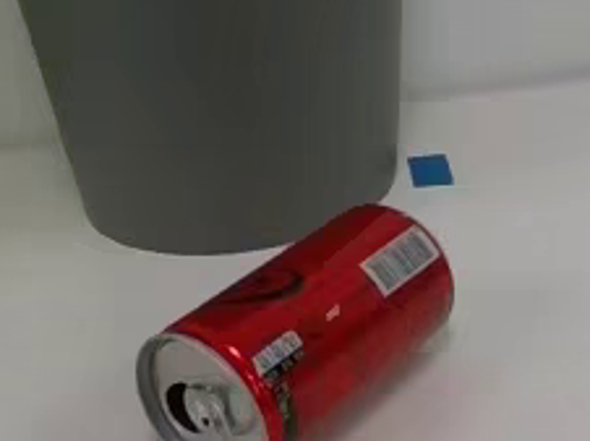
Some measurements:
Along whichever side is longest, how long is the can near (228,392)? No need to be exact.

About 11 cm, I think.

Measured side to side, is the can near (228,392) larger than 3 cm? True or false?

true

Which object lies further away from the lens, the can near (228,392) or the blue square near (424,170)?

The blue square, it's more distant.

